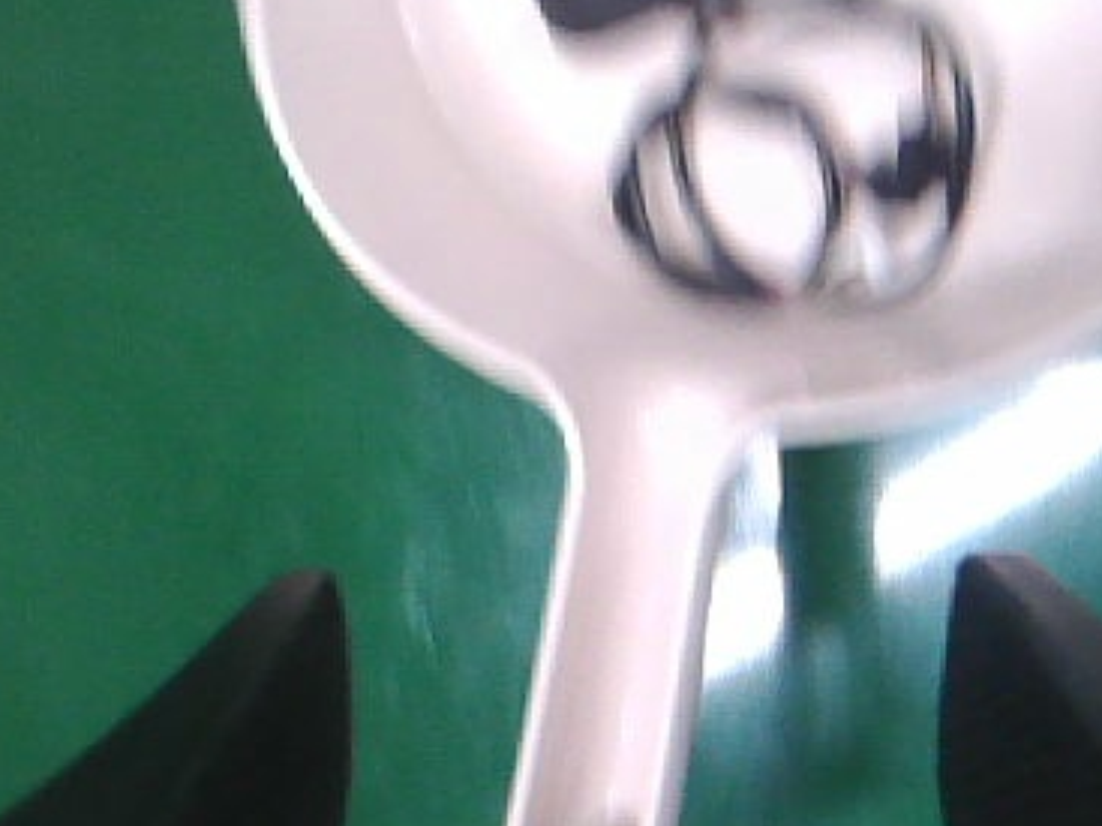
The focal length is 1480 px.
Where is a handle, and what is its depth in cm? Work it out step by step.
Pixel: (617, 665)
Edges: (526, 730), (686, 756)
Apparent span = sqrt((686 - 526)^2 + (756 - 730)^2) = 162 px
Physical span: about 2.9 cm
Depth = focal length * physical span / apparent span = 1480 * 2.9 / 162 = 26.5 cm
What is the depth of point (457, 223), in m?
0.32
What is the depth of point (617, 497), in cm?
27.1
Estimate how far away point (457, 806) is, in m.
0.36
